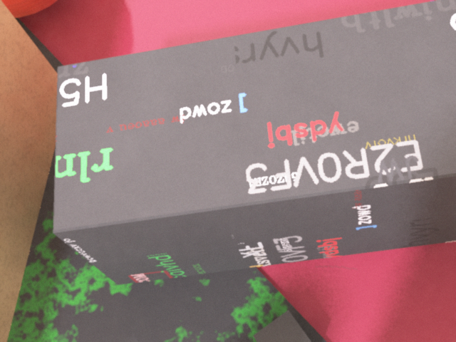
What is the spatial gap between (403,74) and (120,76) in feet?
0.351

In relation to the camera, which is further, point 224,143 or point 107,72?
point 107,72

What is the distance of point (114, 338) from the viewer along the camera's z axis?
0.319 metres

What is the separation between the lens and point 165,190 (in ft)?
0.855

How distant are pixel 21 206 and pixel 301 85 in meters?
0.146

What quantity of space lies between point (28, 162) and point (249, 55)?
124 millimetres

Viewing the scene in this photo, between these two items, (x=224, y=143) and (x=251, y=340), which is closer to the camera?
(x=224, y=143)

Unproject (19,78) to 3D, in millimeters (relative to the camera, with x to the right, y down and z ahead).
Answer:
(-93, -42, 327)

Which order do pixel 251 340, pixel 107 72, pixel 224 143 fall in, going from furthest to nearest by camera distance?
pixel 251 340, pixel 107 72, pixel 224 143

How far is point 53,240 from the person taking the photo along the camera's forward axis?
344 mm

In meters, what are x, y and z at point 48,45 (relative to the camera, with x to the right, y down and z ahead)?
(-0.097, -0.067, 0.394)

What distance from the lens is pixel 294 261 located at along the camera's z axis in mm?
316

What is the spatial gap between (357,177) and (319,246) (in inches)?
2.29

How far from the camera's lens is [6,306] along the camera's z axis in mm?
326

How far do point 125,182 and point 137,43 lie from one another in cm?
13.8

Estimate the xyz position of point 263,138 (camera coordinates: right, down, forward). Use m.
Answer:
(0.013, -0.012, 0.261)

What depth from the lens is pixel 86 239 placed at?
10.68 inches

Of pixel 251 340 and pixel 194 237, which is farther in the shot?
pixel 251 340

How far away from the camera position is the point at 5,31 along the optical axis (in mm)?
314

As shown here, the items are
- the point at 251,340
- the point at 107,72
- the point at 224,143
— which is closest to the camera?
the point at 224,143

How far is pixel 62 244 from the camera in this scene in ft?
1.121

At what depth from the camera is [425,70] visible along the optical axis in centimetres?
26.0

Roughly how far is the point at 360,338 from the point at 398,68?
113 millimetres
